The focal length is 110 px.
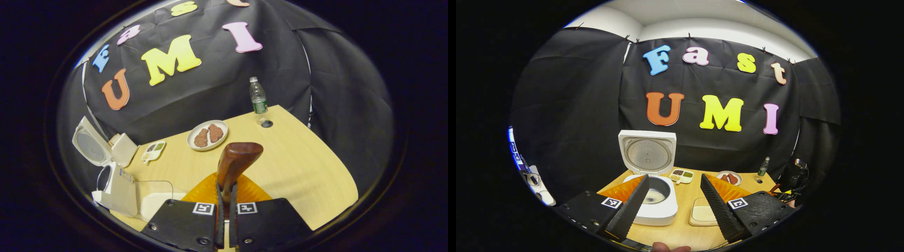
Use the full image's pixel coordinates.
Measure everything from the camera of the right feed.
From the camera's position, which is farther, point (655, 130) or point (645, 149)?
point (655, 130)

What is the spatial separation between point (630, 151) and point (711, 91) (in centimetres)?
71.9

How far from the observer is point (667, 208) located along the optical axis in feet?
0.908

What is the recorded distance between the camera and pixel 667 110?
86.3 centimetres

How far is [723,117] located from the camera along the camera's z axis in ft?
2.617

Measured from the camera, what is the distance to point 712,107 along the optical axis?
807 millimetres

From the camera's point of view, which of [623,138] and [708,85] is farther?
[708,85]

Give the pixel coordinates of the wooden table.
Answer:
(683, 231)

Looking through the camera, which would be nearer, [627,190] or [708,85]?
[627,190]

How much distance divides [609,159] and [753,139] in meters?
1.212

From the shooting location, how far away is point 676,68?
794 millimetres

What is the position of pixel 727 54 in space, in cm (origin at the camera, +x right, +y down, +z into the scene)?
(40.8, -70.1, 67.4)

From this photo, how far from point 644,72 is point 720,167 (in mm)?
1122

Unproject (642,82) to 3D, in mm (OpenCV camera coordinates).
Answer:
(-316, -440, 847)

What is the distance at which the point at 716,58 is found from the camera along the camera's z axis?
71.3 cm

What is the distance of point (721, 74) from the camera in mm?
735

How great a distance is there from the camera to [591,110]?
24.48 inches

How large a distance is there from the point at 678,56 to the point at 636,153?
89.1 centimetres
